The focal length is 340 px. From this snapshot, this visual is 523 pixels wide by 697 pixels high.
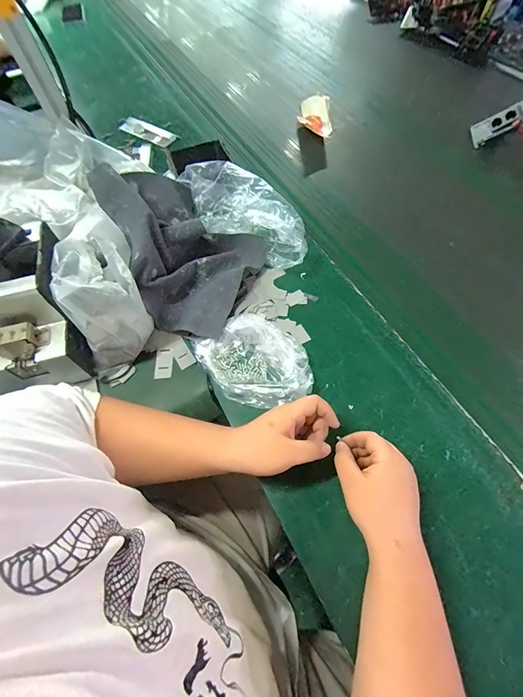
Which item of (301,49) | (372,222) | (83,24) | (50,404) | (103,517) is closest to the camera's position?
(103,517)

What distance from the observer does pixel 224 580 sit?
1.094ft

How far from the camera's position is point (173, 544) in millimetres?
292

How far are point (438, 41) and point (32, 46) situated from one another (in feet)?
3.679

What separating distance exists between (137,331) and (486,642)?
54.1 centimetres

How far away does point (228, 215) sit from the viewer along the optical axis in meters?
0.606

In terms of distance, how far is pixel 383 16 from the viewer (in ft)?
3.660

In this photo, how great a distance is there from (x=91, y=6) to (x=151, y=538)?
175.4 cm

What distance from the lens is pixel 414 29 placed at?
41.42 inches

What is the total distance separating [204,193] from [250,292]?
0.691 feet

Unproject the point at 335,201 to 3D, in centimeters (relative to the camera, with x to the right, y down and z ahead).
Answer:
(15.9, -31.5, 72.1)

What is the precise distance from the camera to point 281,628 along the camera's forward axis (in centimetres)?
43.2

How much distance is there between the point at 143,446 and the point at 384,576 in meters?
0.275

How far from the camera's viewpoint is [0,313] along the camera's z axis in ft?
1.404

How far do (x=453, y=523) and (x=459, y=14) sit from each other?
4.668ft

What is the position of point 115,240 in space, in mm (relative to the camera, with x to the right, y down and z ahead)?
(-208, -154, 481)

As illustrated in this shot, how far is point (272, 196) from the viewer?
589 millimetres

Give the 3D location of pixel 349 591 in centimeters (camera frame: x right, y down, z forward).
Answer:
(9.4, 26.0, 36.1)

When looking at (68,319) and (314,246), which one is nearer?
(68,319)

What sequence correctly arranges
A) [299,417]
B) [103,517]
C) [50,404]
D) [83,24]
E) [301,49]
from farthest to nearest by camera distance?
1. [83,24]
2. [301,49]
3. [299,417]
4. [50,404]
5. [103,517]

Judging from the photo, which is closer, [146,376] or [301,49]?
[146,376]

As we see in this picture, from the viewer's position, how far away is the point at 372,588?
1.075ft

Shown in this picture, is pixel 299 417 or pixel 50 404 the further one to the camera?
pixel 299 417
